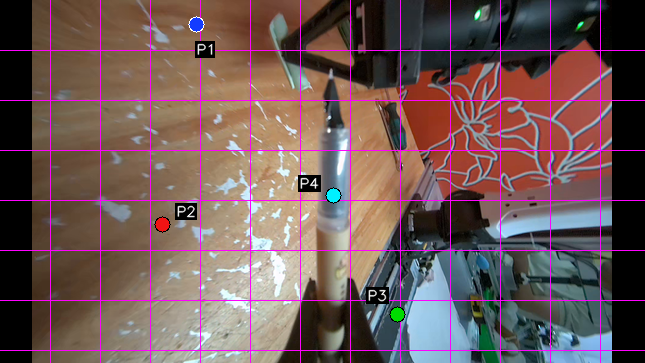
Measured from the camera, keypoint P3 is 14 in away.
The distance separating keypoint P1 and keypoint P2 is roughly 7 in.
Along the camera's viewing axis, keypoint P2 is 6 in out.
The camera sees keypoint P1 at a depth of 8 in.
